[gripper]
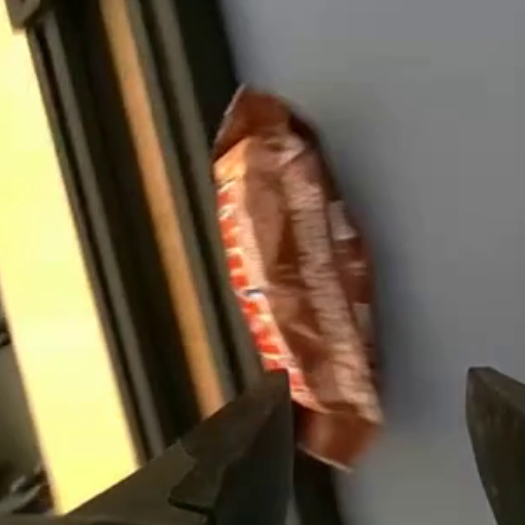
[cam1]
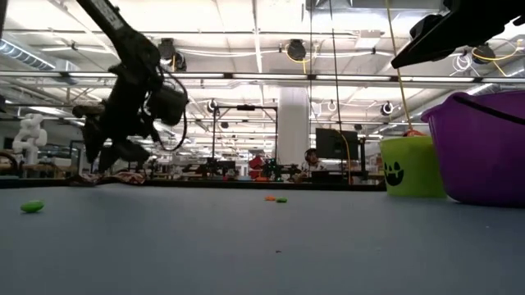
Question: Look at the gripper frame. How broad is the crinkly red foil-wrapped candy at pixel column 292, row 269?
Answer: about 3.5 centimeters

